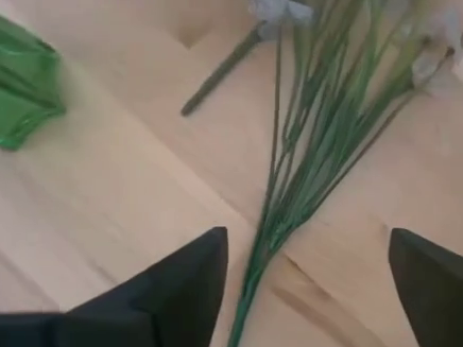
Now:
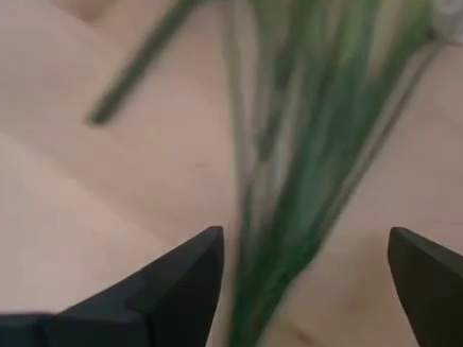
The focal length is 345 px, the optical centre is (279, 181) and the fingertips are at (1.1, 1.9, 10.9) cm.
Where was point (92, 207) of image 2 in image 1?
[179, 169]
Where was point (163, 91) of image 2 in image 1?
[229, 101]
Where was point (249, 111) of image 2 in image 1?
[282, 122]
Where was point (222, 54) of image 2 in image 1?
[271, 81]
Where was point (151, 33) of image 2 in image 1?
[226, 60]
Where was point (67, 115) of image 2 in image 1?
[167, 106]
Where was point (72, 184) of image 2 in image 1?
[168, 152]
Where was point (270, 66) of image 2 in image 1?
[299, 94]
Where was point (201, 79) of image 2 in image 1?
[255, 96]
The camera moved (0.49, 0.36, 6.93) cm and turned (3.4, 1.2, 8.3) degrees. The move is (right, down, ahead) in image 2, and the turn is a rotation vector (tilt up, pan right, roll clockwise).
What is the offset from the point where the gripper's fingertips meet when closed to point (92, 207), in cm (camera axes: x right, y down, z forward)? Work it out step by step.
Same point in image 1: (179, 169)
Lens distortion: small
With the camera's turn undone = (179, 169) rotated by (-3.4, -1.2, -8.3) degrees = (172, 205)
Shift in x = 172 - 92 = 80 px
Pixels from centre = 172 - 279 = -107 px
Depth = (focal length * move right - pixels from centre * move ahead) / shift = (345 * 0.49 - (-107) * 6.93) / 80 = (169.05 - (-741.51)) / 80 = 910.56 / 80 = 11.4 cm
Right of the camera = (x - centre x) * depth / focal length = (92 - 279) * 11.4 / 345 = -6.2 cm
Down from the camera = (y - centre y) * depth / focal length = (207 - 181) * 11.4 / 345 = 0.9 cm
From the fingertips = (right, down, depth) - fingertips = (-6.2, 0.9, 11.4) - (1.1, 1.9, 10.9) = (-7.3, -1.0, 0.5) cm
Would the fingertips close on that exact spot? no
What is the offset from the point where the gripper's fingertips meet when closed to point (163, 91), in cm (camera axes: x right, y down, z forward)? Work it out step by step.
Same point in image 1: (229, 101)
Lens distortion: small
With the camera's turn undone = (229, 101) rotated by (-3.4, -1.2, -8.3) degrees = (213, 130)
Shift in x = 213 - 163 = 50 px
Pixels from centre = 213 - 279 = -66 px
Depth = (focal length * move right - pixels from centre * move ahead) / shift = (345 * 0.49 - (-66) * 6.93) / 50 = (169.05 - (-457.38)) / 50 = 626.43 / 50 = 12.5 cm
Right of the camera = (x - centre x) * depth / focal length = (163 - 279) * 12.5 / 345 = -4.2 cm
Down from the camera = (y - centre y) * depth / focal length = (91 - 181) * 12.5 / 345 = -3.3 cm
From the fingertips = (right, down, depth) - fingertips = (-4.2, -3.3, 12.5) - (1.1, 1.9, 10.9) = (-5.3, -5.2, 1.6) cm
Would the fingertips close on that exact spot? no
